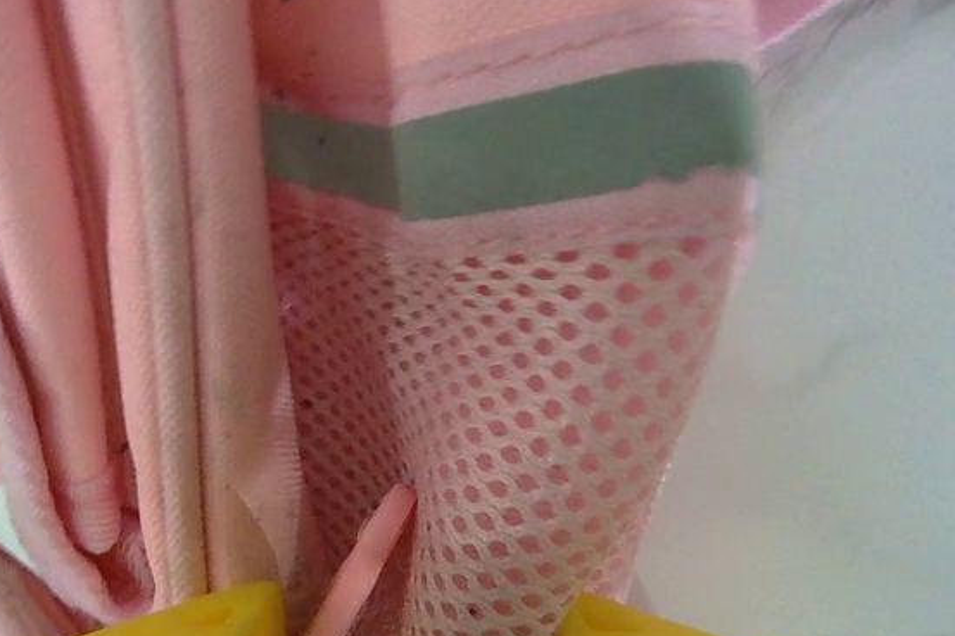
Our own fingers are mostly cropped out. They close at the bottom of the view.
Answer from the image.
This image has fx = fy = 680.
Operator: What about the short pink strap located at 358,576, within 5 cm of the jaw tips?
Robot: yes
